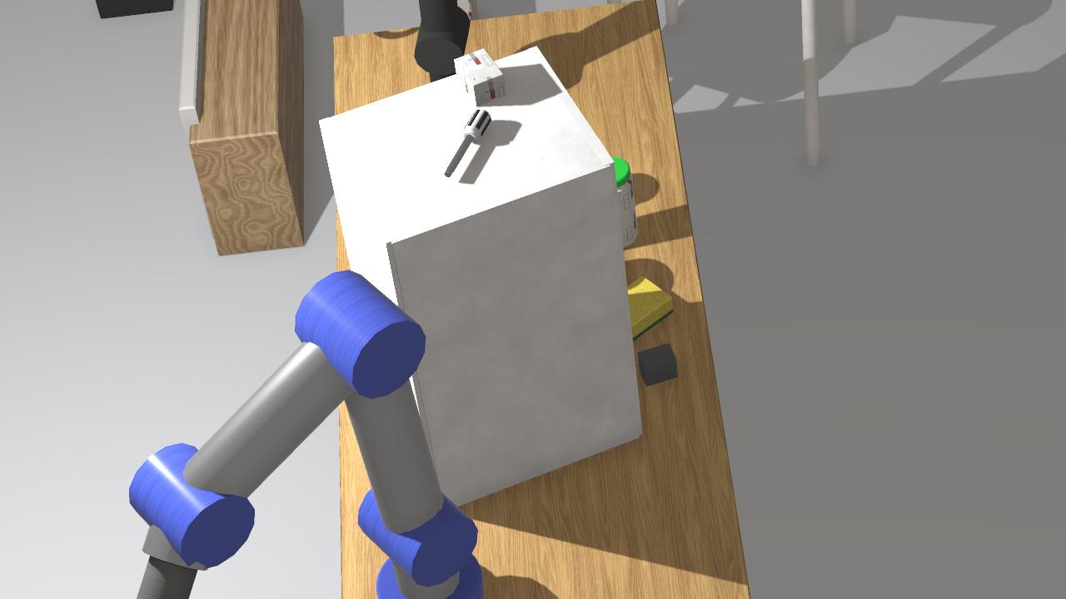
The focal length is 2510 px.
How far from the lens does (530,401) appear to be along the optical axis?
3.401 meters

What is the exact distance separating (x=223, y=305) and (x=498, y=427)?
5.131 feet

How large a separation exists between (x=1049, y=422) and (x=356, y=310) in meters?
1.889

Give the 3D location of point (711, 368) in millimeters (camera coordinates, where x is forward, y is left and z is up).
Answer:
(3618, -257, -100)

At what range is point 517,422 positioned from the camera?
3419 millimetres

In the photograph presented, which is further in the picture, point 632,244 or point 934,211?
point 934,211

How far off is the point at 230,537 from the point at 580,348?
570mm

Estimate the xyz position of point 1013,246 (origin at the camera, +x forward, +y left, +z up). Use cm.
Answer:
(476.4, -91.2, 10.0)

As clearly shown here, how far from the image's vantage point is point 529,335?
331.5 centimetres

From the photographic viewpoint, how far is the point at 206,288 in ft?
16.086

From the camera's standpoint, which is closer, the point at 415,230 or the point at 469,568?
the point at 415,230

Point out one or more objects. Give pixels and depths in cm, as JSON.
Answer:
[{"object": "block", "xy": [657, 364], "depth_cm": 358.2}]

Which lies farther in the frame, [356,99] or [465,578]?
[356,99]

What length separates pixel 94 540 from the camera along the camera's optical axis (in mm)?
4482

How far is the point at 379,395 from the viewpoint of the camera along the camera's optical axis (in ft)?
9.789

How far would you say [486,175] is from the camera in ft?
10.430

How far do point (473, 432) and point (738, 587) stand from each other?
16.22 inches

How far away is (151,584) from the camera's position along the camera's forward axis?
306.6cm
